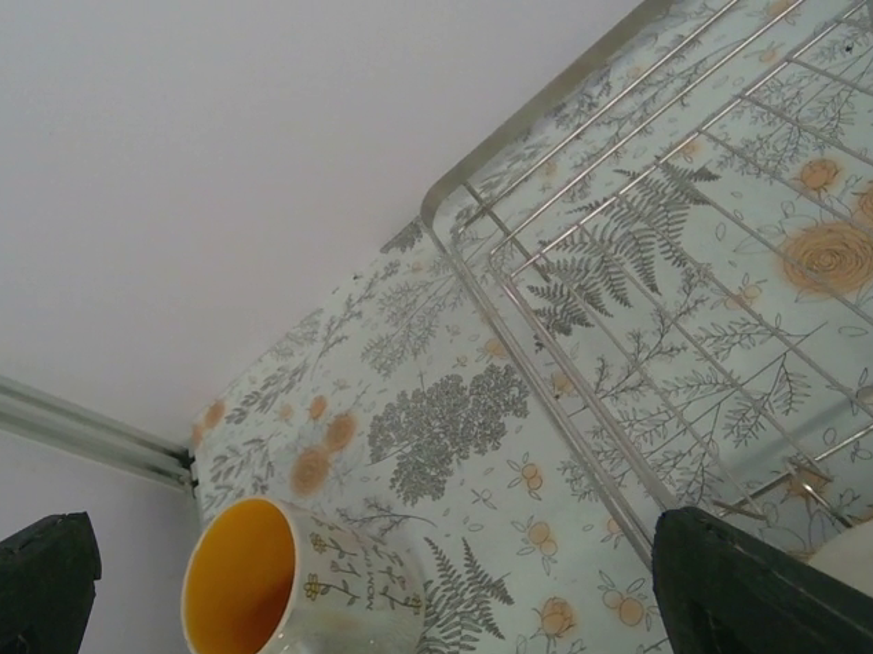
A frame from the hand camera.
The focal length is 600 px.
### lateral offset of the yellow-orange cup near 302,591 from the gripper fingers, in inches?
About 1.2 in to the left, I think.

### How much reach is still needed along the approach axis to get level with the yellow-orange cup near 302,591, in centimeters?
Roughly 13.1 cm.

